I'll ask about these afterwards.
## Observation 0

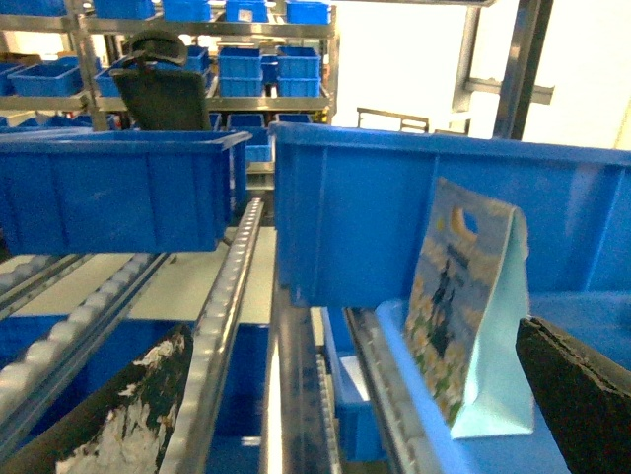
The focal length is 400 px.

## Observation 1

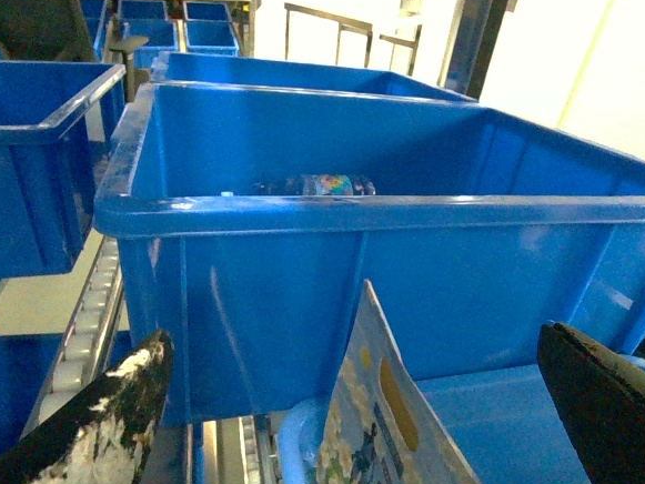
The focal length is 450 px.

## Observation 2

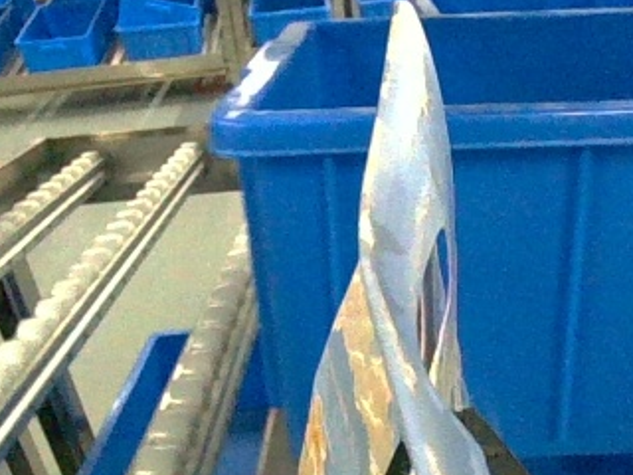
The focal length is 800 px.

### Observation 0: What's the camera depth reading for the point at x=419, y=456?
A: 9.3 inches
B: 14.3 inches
A

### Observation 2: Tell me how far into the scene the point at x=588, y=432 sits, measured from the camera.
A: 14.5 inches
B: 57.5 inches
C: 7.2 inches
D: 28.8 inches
A

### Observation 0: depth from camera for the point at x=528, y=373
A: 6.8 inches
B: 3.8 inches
B

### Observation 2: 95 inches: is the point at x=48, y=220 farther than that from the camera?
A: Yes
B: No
B

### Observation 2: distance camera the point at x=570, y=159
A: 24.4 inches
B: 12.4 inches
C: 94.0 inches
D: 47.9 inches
B

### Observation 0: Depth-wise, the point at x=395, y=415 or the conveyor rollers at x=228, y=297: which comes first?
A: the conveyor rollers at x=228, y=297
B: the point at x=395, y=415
B

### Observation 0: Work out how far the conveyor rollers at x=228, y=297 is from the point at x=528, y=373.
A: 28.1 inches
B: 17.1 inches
B

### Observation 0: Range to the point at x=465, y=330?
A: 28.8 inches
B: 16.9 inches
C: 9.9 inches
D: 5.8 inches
C

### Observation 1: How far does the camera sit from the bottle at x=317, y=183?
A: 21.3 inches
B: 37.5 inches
A

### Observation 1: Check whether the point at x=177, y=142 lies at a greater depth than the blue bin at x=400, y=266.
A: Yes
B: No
A

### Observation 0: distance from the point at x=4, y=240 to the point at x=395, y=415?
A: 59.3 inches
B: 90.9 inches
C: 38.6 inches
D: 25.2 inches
D

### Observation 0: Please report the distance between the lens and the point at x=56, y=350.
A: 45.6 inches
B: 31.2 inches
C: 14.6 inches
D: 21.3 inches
C

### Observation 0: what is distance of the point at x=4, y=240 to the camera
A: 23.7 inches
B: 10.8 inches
A

